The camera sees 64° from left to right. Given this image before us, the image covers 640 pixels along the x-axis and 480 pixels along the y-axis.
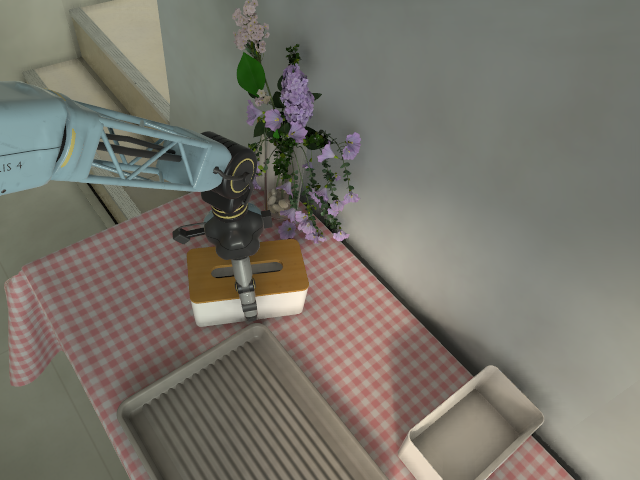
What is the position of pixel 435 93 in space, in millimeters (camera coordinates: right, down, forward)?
(181, -230, 807)

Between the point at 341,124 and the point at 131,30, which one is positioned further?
the point at 131,30

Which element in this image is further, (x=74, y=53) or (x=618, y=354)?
(x=74, y=53)

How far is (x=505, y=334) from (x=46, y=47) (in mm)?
2351

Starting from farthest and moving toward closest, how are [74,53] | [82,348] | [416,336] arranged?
1. [74,53]
2. [416,336]
3. [82,348]

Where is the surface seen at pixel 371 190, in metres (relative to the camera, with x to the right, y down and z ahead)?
(0.105, -0.101, 1.052)

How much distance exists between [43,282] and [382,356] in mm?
694

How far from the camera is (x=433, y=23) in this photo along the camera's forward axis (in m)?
0.753

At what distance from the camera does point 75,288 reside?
1.036 meters

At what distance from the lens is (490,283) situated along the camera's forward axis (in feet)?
2.935

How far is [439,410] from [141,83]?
66.76 inches

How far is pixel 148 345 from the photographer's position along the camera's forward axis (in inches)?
38.46

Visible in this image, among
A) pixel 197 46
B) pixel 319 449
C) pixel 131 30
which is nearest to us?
pixel 319 449

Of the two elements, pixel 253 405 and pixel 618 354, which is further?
pixel 253 405

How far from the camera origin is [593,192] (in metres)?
0.670

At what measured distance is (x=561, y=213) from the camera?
0.721 m

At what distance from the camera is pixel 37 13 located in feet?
7.258

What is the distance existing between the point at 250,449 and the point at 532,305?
52.9 cm

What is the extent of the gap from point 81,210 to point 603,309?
1976mm

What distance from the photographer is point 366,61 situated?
2.950 ft

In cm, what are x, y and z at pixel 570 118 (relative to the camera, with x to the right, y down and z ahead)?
(31.7, -15.4, 65.1)

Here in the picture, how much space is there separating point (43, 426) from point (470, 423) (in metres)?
1.305

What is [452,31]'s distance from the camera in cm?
73.3
